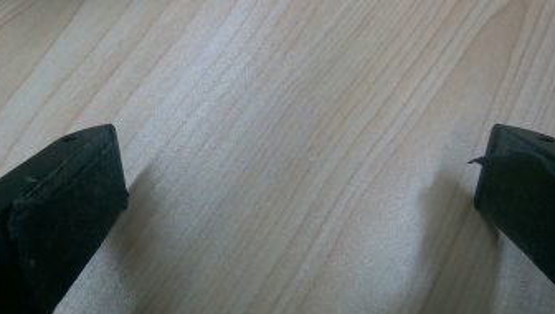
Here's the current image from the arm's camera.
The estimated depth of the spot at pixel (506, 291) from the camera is 9 centimetres.
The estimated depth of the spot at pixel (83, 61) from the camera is 11 centimetres.
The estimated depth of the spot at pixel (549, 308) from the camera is 9 centimetres.
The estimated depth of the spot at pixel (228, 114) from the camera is 10 centimetres.
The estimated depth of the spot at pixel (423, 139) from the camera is 10 centimetres.
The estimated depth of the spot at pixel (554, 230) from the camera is 7 centimetres.
